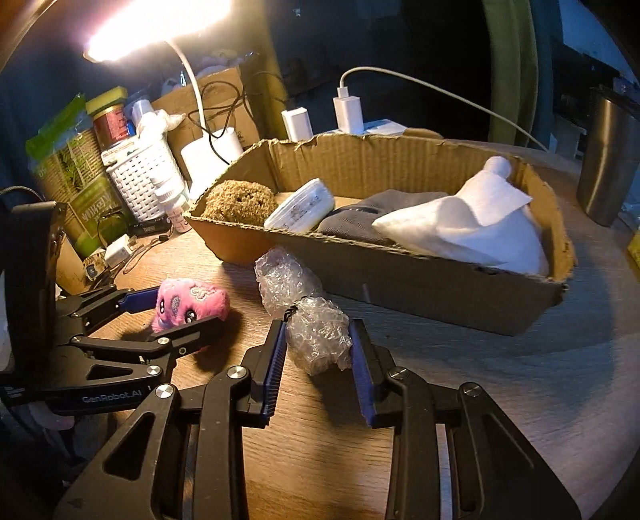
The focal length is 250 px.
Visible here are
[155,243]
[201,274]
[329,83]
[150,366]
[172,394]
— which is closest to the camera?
[172,394]

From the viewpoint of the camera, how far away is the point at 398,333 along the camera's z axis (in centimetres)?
14.5

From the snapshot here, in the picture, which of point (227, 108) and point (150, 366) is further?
point (227, 108)

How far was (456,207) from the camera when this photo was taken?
7.8 centimetres

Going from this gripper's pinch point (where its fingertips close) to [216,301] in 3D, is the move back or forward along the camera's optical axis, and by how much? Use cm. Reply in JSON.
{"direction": "forward", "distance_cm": 3.2}

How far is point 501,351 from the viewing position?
0.379ft

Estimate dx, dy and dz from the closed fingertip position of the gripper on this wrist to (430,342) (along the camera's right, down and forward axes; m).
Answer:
(0.070, 0.013, 0.006)

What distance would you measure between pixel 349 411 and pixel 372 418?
0.066 meters

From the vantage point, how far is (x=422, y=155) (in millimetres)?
180

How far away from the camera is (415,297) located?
0.129m

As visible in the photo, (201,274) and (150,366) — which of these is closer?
(150,366)

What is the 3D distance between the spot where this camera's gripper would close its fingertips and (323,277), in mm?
37

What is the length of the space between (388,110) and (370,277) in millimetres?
706

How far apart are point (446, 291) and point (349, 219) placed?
0.067 metres

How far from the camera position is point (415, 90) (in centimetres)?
58.2

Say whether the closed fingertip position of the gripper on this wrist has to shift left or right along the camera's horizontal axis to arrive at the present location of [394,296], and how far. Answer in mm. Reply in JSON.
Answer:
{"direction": "right", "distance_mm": 45}

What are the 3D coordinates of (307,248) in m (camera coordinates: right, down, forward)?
(-0.004, -0.007, 0.130)

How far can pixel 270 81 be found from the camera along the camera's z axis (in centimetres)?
36.8

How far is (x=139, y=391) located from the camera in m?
0.084

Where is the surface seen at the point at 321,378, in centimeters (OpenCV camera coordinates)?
(0.3, 7.0, 13.6)

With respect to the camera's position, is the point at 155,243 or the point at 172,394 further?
the point at 155,243

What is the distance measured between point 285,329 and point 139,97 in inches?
23.37

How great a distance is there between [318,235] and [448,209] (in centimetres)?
6.1

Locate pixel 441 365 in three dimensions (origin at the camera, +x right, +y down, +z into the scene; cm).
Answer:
(7.4, 6.2, 12.3)

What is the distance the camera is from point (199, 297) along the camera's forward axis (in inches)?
6.37

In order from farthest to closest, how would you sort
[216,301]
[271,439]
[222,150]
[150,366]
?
[222,150] → [216,301] → [271,439] → [150,366]

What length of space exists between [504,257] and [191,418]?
0.450ft
